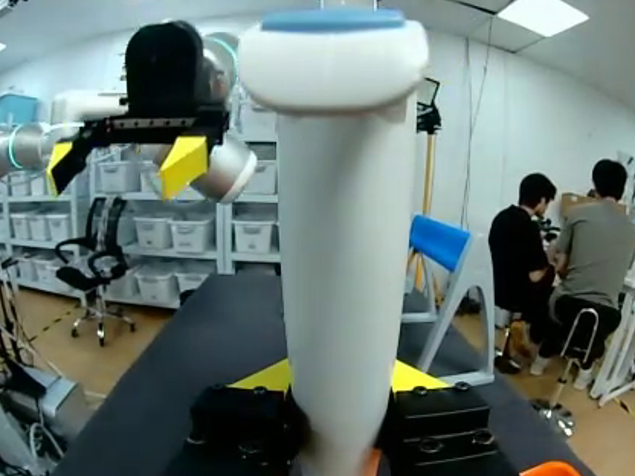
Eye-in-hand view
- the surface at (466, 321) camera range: 246.0 cm
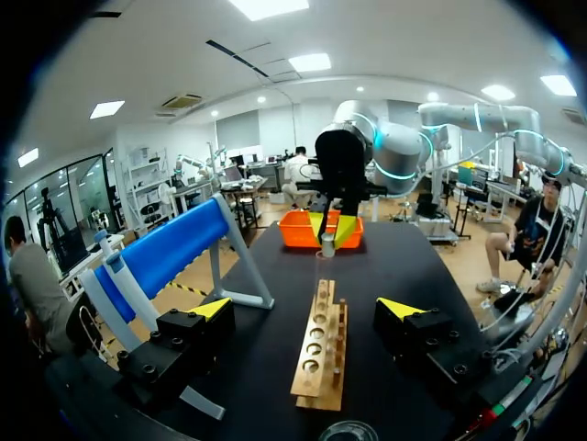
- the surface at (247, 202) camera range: 287.5 cm
